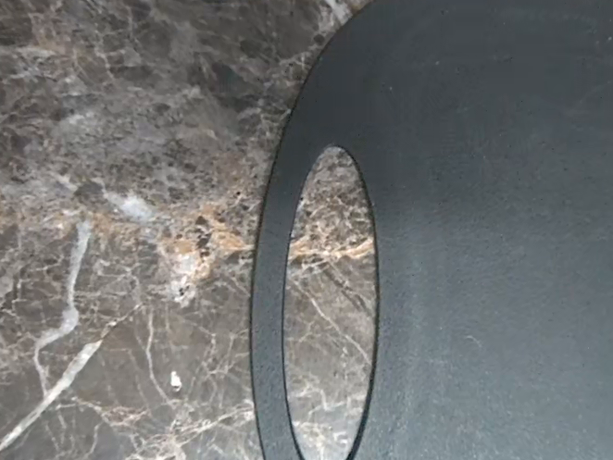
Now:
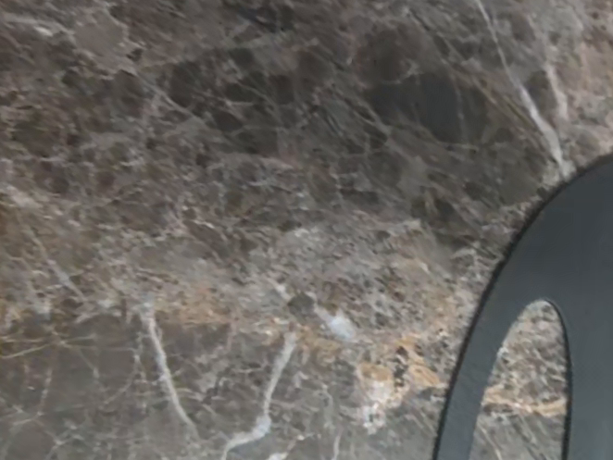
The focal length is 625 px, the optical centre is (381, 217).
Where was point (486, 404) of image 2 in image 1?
[294, 258]
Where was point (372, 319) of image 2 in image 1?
[166, 195]
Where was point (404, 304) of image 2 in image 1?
[196, 174]
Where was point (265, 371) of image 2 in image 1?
[63, 265]
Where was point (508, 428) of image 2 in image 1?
[320, 276]
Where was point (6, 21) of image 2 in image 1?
out of view
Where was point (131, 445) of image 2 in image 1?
out of view
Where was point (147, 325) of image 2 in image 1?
out of view
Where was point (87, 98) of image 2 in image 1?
out of view
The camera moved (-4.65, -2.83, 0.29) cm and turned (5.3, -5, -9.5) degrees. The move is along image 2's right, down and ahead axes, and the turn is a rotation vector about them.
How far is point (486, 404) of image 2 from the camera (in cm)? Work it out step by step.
Same point in image 1: (294, 258)
Lens distortion: small, but non-square pixels can throw off triangulation
Depth by eye ≈ 19.8 cm
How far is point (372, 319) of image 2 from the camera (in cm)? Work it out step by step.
Same point in image 1: (166, 195)
Lens distortion: small, but non-square pixels can throw off triangulation
Depth by eye ≈ 19.8 cm
